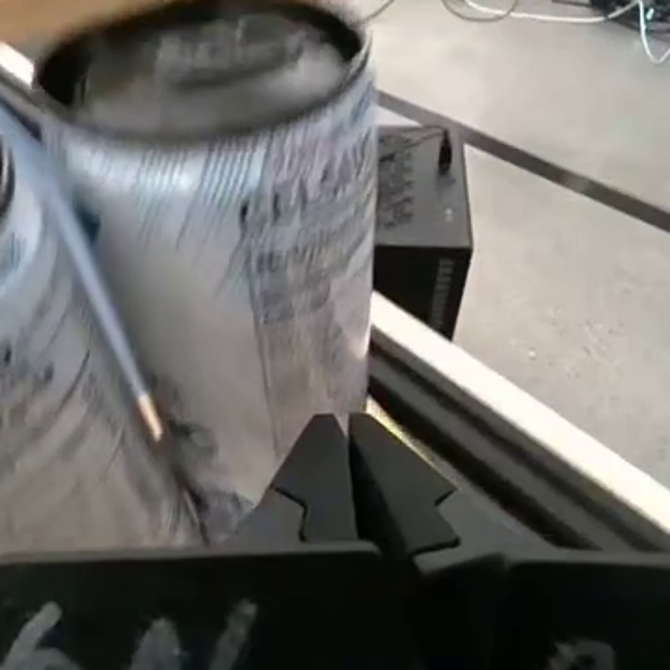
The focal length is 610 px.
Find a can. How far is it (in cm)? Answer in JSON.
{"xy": [214, 140], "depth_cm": 8.3}
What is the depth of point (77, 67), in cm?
10.0
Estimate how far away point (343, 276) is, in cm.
10.9
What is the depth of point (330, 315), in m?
0.11
